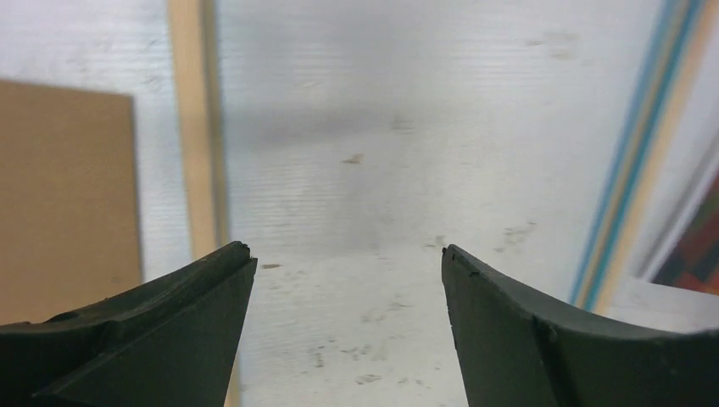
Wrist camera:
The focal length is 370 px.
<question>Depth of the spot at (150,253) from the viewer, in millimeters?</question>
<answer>Somewhere near 228 millimeters.</answer>
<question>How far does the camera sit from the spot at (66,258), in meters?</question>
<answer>Depth: 0.214 meters.</answer>
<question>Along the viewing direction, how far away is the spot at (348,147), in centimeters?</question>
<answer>Around 23.5 centimeters.</answer>
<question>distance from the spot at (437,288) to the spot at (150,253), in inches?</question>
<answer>8.2 inches</answer>
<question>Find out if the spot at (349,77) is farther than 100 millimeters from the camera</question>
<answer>Yes.</answer>
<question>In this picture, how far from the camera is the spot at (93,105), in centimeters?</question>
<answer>Close to 19.0 centimeters.</answer>
